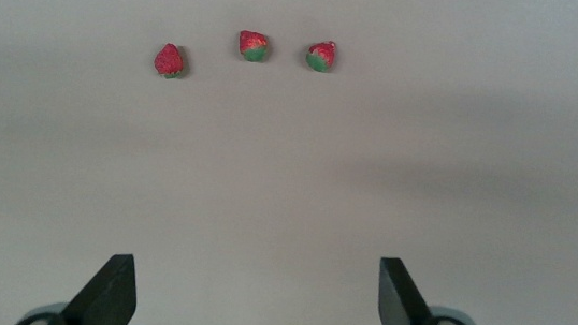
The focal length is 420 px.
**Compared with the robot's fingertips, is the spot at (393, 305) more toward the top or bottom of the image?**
bottom

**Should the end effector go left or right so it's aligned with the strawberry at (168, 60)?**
left

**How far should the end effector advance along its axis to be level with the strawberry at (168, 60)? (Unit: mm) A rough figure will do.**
about 311 mm

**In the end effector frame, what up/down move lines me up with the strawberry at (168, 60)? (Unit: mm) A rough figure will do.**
up: 85 mm

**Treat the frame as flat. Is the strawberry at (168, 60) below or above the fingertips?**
above

